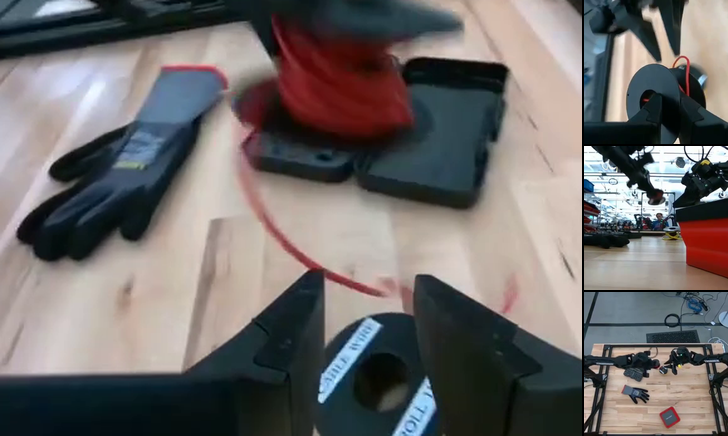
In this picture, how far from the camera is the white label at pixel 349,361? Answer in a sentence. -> I'd estimate 186mm.
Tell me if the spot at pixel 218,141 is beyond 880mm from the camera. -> no
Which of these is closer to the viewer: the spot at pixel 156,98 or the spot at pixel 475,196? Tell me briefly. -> The spot at pixel 475,196.
